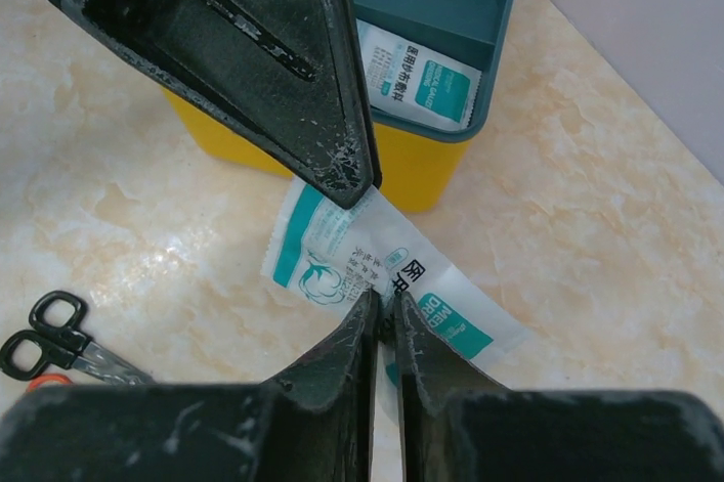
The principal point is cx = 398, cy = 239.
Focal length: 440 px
> Assuming camera axes x right, y up, z backward, what's the position vector of the gauze pack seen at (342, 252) with respect to the gripper fingertips, in cm?
-1.4, 1.6, 0.5
